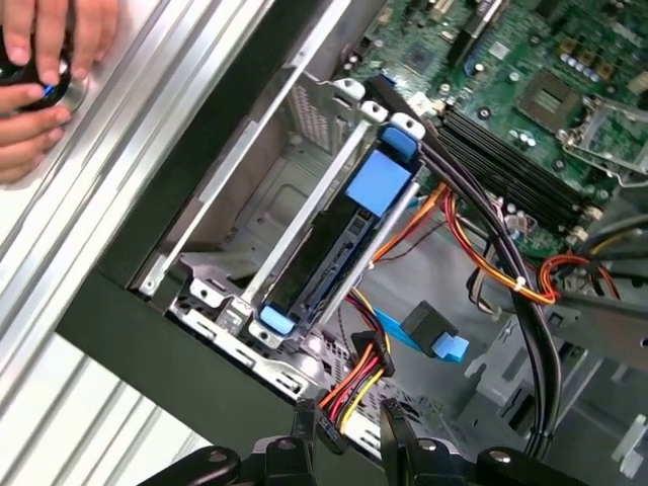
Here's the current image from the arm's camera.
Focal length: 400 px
How far off is pixel (275, 120) from whoever took this picture? Answer in cm.
=> 27.4 cm
I want to know how far the blue-framed disk @ (349, 238) is from the camera. Answer in cm.
=> 19.7 cm
The blue-framed disk @ (349, 238) from pixel (149, 307), distance? Answer in cm.
=> 9.9 cm
Which is closer to where the photo was taken from, pixel (185, 394) or pixel (535, 431)?
=> Pixel (185, 394)
How far from pixel (80, 67) is pixel (485, 418)? Answer in cm.
=> 43.5 cm
how far is it pixel (275, 120) to pixel (535, 431)
Answer in cm.
=> 24.4 cm
